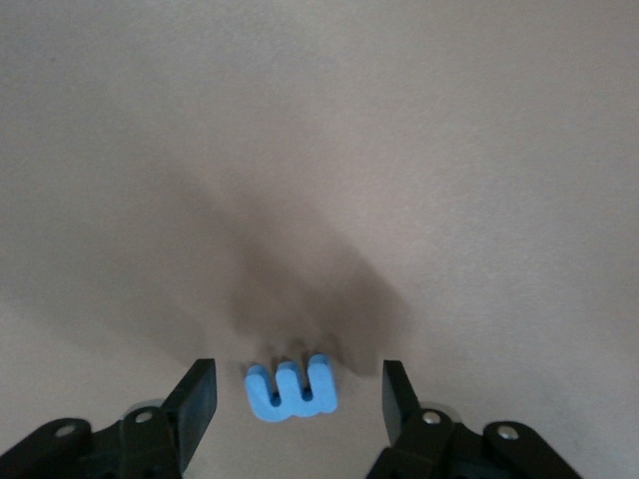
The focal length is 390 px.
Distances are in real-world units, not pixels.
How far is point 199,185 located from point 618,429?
0.686 ft

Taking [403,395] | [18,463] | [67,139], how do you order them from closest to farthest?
[18,463] < [403,395] < [67,139]

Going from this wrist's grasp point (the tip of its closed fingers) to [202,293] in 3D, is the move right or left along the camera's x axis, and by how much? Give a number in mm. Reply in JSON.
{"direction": "left", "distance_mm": 40}

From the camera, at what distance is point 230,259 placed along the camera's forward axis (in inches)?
6.19

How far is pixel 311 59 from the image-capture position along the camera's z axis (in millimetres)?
140

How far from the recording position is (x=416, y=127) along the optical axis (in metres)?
0.14

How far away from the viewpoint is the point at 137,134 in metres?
0.15

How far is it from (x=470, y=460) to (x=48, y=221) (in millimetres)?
173

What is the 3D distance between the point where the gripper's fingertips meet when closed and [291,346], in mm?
19

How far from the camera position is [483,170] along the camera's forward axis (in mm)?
147

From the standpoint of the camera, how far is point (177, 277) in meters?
0.16

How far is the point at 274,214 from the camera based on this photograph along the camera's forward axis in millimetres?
153

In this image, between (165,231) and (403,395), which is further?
(165,231)

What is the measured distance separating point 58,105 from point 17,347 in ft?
0.35

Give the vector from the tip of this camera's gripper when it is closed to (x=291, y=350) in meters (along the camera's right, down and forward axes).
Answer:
(-0.003, -0.016, 0.001)

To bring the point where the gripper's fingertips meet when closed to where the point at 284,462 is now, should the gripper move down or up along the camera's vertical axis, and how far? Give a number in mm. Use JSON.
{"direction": "down", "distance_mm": 39}

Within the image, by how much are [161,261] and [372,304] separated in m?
0.09

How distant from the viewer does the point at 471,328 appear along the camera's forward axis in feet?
0.53

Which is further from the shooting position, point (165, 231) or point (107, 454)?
point (165, 231)

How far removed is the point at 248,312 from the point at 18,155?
0.11 m

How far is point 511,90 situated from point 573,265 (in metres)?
0.07

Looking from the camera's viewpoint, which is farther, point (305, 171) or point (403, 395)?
point (305, 171)

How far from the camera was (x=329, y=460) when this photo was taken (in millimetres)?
177

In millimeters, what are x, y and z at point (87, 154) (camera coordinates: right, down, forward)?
(-92, -35, 149)

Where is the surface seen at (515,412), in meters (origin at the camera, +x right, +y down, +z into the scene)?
(0.085, 0.075, 0.170)

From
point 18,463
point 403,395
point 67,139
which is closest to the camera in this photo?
point 18,463

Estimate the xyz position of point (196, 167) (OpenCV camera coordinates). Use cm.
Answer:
(-4.9, -3.0, 14.9)
